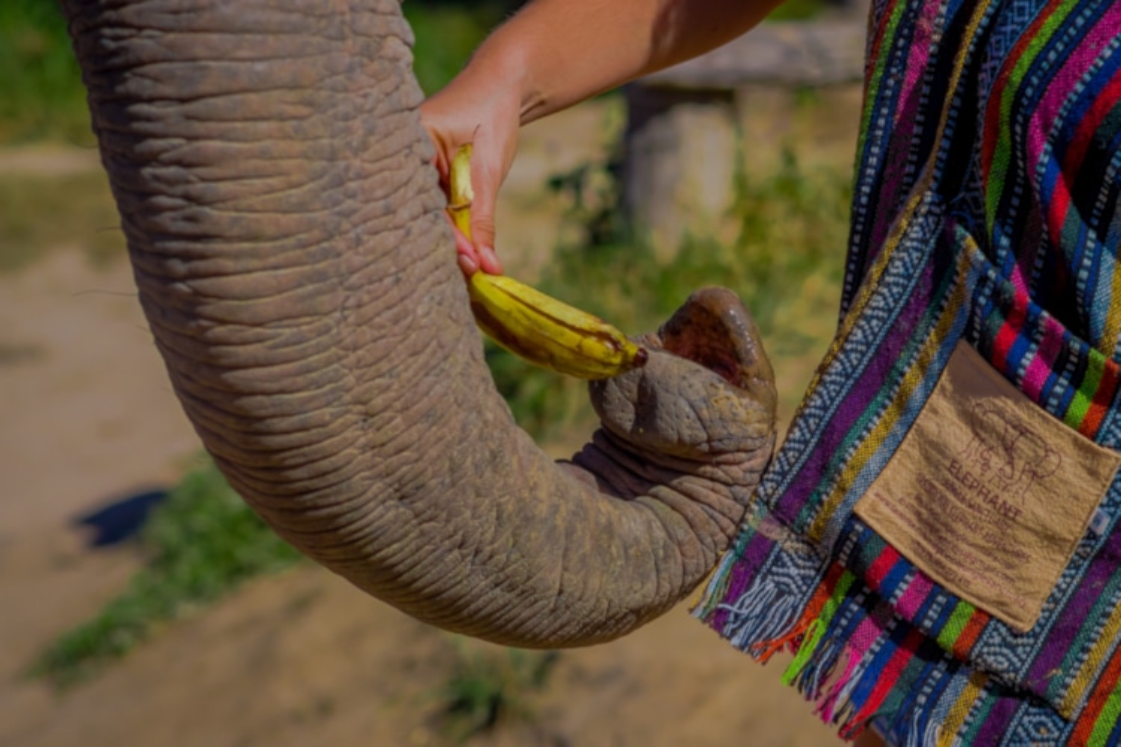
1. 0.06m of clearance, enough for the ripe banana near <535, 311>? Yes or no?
Yes.
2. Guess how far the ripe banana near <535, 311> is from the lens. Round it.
129cm.
